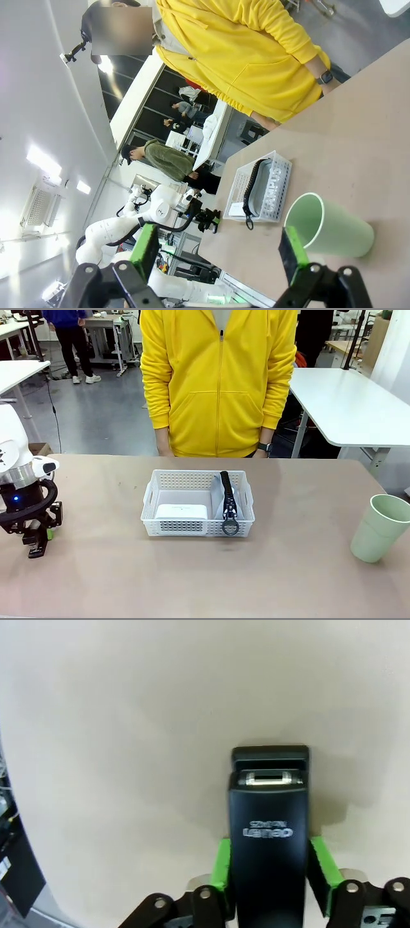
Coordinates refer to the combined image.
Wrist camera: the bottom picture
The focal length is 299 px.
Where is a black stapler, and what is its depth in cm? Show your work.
Pixel: (270, 835)
Endpoints: (231, 849), (307, 850)
Size in the image = √((307 − 231)² + (850 − 849)²) = 76 px
Real size ≈ 2.7 cm
Distance = focal length × real size / size in the image = 299 × 2.7 / 76 = 10.6 cm
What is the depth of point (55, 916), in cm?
249.8
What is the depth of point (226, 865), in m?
0.121
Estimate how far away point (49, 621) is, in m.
0.107
